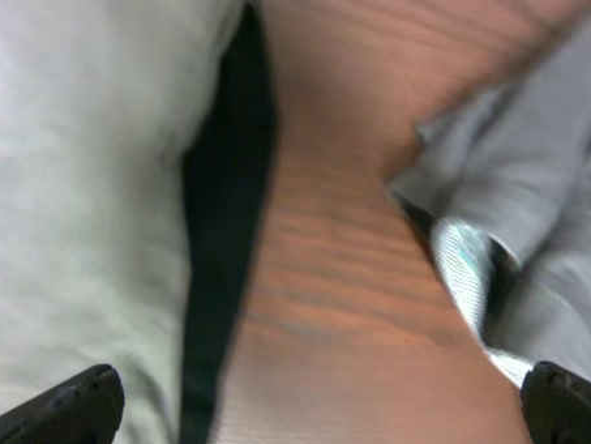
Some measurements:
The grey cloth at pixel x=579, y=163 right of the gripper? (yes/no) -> yes
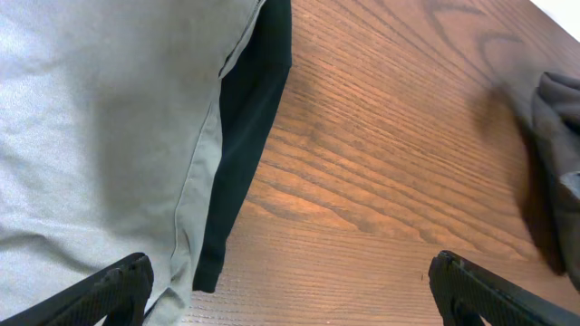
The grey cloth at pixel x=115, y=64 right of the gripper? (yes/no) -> no
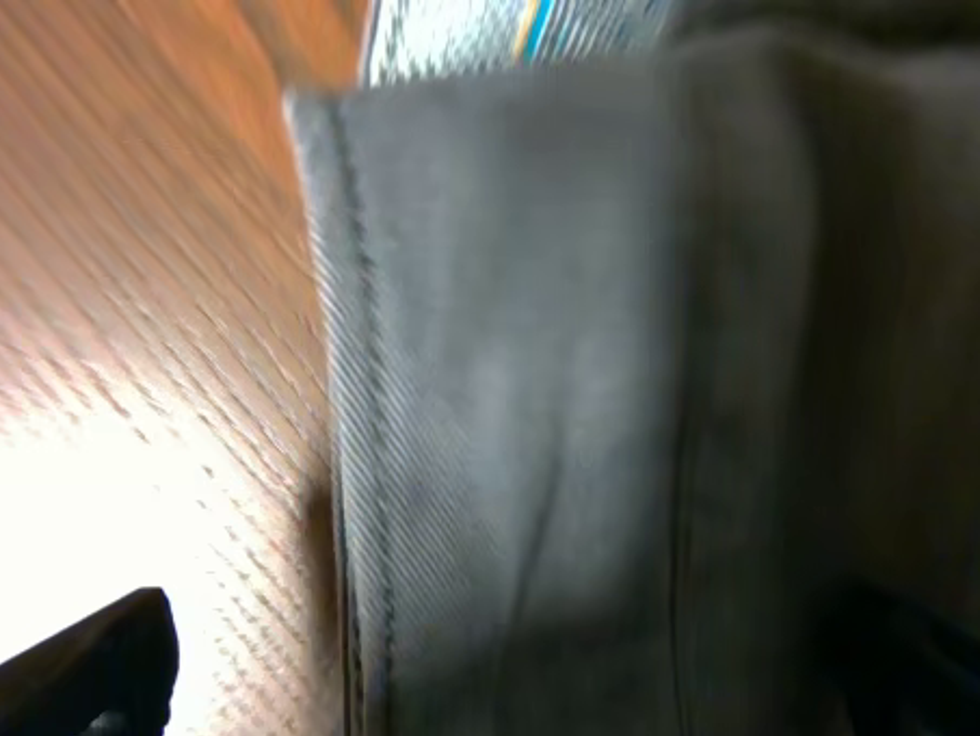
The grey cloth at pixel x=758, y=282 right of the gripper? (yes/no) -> yes
